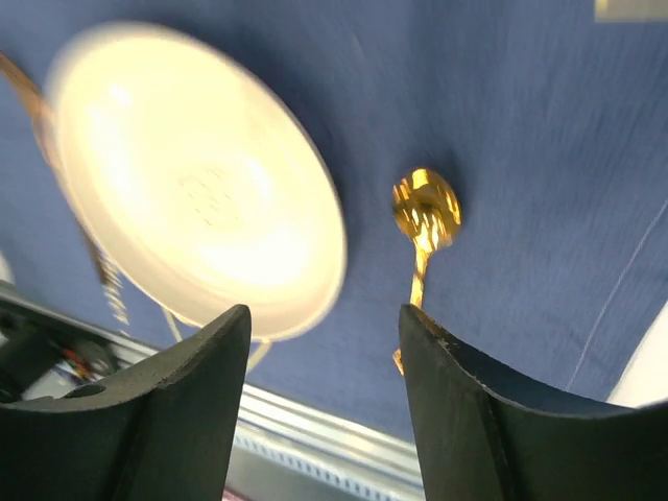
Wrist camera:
Want the plate located at (195,180) closer to the image centre? Push it from which side, left or right? left
Is the claim 'the blue cloth located at (534,103) is not on the right side of the photo' correct? no
A person stands in front of the camera, facing it. Which of their hands, left or right, is nearer to the plate located at (195,180)? right
